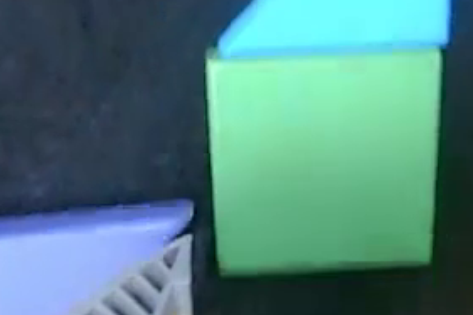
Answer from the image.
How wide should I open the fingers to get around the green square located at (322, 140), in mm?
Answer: 35 millimeters.
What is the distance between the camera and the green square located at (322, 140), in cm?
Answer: 11.7 centimeters.
